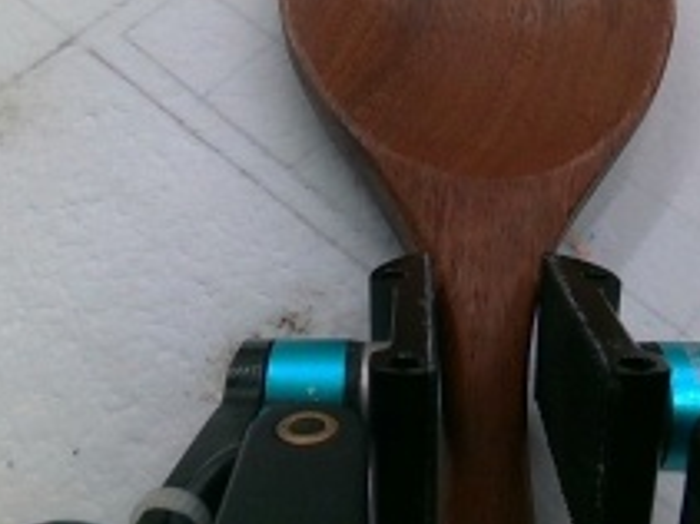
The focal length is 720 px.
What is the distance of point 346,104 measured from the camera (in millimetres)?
113

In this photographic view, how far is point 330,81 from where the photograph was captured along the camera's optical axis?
0.116m

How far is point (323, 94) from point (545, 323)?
0.164 ft

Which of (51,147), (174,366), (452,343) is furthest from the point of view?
(51,147)

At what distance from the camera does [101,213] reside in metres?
0.132

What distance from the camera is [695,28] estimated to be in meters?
0.144

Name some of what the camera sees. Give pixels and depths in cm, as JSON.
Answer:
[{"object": "bowl", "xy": [479, 48], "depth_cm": 11.9}]

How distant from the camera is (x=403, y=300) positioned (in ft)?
0.281

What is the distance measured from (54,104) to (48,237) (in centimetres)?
2.9

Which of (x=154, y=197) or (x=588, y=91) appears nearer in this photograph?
(x=588, y=91)

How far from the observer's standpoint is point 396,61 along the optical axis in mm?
118

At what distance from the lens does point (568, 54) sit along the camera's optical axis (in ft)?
0.384

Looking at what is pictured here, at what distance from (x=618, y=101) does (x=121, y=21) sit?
0.100 meters

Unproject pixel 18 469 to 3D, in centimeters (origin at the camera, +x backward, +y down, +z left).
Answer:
(-11.3, 3.1, 5.0)

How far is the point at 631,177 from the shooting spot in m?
0.129

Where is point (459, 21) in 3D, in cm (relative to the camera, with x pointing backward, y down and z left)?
(-12.3, -4.1, -1.9)

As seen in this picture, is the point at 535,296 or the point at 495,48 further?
the point at 495,48

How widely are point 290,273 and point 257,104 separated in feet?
0.121
